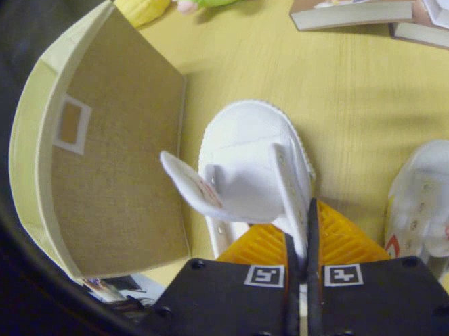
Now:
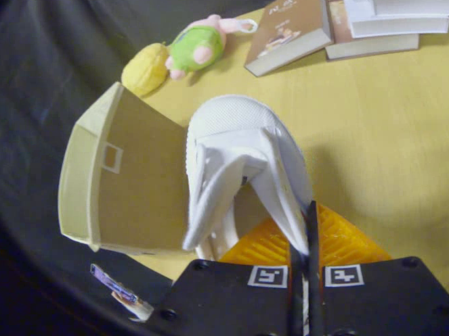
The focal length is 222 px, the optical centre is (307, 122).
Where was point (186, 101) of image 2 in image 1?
[191, 42]
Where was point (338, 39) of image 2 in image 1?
[418, 19]
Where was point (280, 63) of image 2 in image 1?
[336, 23]
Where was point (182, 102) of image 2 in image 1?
[186, 43]
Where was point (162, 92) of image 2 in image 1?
[160, 25]
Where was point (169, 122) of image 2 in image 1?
[167, 65]
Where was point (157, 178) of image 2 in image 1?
[140, 154]
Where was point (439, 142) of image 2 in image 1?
out of view
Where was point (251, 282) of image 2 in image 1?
on the gripper
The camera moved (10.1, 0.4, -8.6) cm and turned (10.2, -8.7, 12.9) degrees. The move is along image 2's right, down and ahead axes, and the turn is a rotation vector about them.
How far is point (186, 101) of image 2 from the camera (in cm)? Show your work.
Match in image 1: (191, 42)
Lens distortion: too large to triangulate
Estimated depth ≈ 44.0 cm
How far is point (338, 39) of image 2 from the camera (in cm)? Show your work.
Match in image 1: (418, 19)
Lens distortion: too large to triangulate
Estimated depth ≈ 34.4 cm
